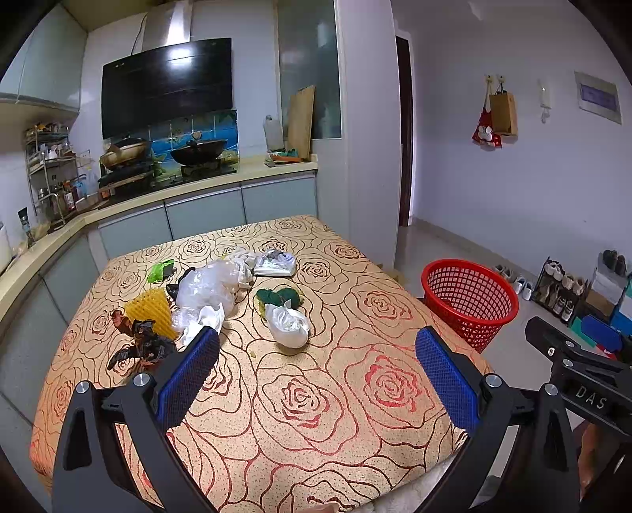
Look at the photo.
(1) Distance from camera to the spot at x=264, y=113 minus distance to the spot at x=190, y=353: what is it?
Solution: 1309 millimetres, approximately.
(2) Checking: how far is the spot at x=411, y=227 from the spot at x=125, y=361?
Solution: Roughly 2551 millimetres in a straight line.
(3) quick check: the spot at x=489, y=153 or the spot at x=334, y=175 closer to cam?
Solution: Looks like the spot at x=334, y=175.
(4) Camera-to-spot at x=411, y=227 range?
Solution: The depth is 2398 millimetres.
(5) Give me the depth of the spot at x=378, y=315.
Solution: 335 millimetres from the camera.
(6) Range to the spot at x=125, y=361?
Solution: Somewhere near 247 millimetres.
